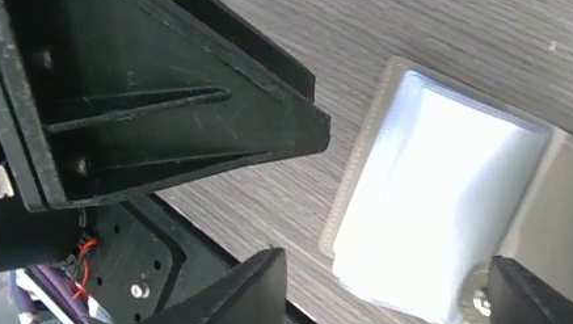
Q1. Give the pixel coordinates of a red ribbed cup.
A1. not in view

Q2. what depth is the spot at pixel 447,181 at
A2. roughly 22.4 centimeters

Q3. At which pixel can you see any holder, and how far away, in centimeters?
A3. 424,196, 22.7 centimeters

